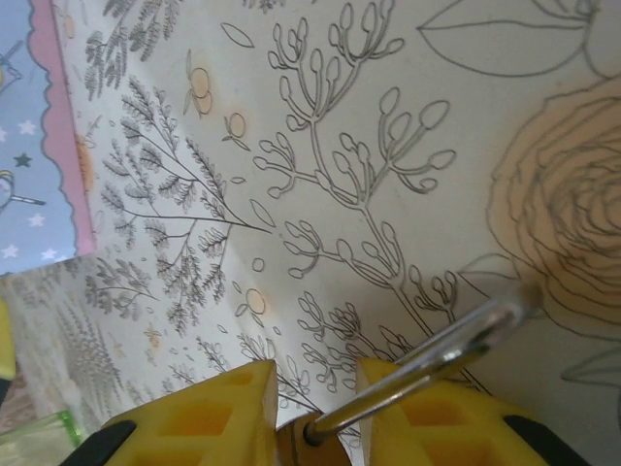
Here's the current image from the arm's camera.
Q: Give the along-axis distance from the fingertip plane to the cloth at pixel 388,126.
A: Around 1.0 centimetres.
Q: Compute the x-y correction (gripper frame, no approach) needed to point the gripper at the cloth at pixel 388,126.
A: 1.4 centimetres to the right; 5.9 centimetres up.
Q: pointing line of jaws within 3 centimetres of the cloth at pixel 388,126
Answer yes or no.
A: No.
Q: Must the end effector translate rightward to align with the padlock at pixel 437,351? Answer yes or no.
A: Yes.
